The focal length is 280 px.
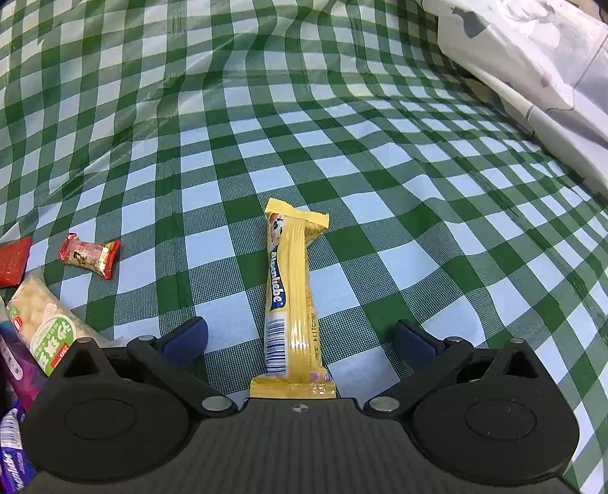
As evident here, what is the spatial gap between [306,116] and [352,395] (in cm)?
29.9

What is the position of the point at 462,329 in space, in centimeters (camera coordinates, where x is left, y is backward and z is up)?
(-8.9, -13.5, -4.2)

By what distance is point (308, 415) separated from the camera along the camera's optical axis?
5.4 cm

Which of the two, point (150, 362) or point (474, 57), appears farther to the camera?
point (474, 57)

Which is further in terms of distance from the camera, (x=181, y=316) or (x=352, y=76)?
(x=352, y=76)

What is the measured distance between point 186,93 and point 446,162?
0.995 ft

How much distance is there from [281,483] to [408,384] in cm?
4.2

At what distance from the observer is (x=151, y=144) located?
274mm

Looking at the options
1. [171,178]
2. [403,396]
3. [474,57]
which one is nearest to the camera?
[403,396]

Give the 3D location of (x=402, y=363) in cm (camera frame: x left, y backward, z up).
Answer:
(-5.2, -13.1, -5.6)

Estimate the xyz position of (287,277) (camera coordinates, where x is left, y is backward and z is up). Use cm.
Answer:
(0.7, -13.7, -1.1)

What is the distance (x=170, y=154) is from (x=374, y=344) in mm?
260

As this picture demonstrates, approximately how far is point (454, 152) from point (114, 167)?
37.4 cm

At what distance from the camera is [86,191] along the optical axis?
0.753 feet

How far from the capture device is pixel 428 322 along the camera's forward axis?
14.3 cm

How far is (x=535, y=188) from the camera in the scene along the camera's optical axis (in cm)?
23.4

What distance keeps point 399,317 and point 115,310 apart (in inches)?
6.75

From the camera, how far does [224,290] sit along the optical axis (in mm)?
161

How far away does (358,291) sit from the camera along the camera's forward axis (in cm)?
16.0

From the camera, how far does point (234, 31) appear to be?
0.897 feet

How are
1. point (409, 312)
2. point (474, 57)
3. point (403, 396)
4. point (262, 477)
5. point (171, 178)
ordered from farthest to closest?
point (474, 57) → point (171, 178) → point (409, 312) → point (403, 396) → point (262, 477)

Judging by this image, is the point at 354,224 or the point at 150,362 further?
the point at 354,224

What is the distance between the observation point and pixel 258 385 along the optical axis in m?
0.110
